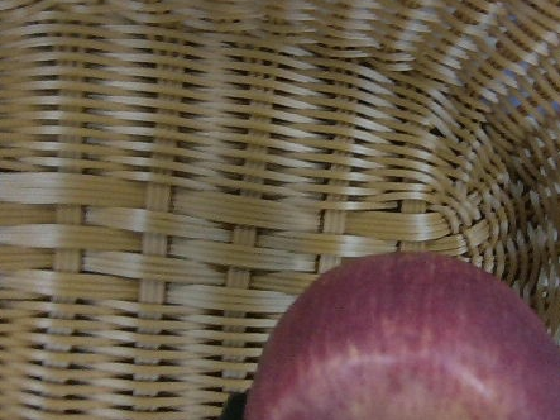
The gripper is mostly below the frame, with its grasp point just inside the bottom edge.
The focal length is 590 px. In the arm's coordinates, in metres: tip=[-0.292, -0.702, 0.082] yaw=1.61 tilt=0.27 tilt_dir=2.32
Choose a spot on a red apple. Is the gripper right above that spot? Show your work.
Red apple: pixel (412, 386)
Going straight down, the gripper lands at: (401, 414)
Error right in the picture ≈ -0.012 m
Error up in the picture ≈ 0.019 m
Picture right, in the arm's axes = (cos(yaw), sin(yaw)) = (cos(1.61), sin(1.61)) = (-0.039, 0.999)
Picture up, in the arm's axes = (-sin(yaw), cos(yaw)) = (-0.999, -0.039)
Move = error right × picture right + error up × picture up = -0.012 × (-0.039, 0.999) + 0.019 × (-0.999, -0.039) = (-0.019, -0.013) m
Goal = tip + move = (-0.292, -0.702) + (-0.019, -0.013) = (-0.311, -0.715) m
Length of the move = √((-0.019)² + (-0.013)²) = 0.023 m
Lined up (within 0.02 m)? 0.023 ≥ 0.02, so no
